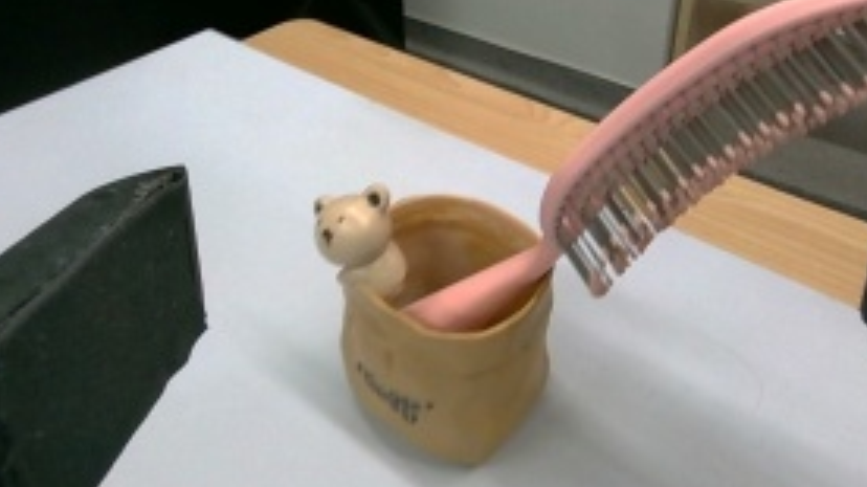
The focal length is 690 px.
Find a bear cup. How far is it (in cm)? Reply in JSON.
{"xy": [441, 347], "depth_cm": 22.2}
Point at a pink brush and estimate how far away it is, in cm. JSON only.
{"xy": [733, 124], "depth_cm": 17.4}
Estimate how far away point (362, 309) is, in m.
0.239
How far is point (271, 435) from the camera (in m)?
0.276
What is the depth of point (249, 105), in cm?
49.3
